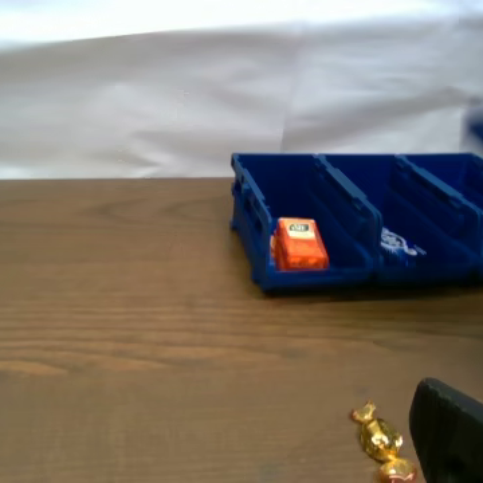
> Is the blue tray near column 440, row 199 left or right of the gripper, and by how much?
(A) 22.2cm right
(B) 22.2cm left
(A) 22.2cm right
> lateral delta fingertips to the orange candy
(A) 7.7cm right
(B) 7.7cm left
(A) 7.7cm right
> In gripper-forward terms, how far away is the blue tray near column 440, row 199 from the tips?
(A) 9.8cm
(B) 18.3cm
(C) 34.3cm
(D) 5.2cm
(C) 34.3cm
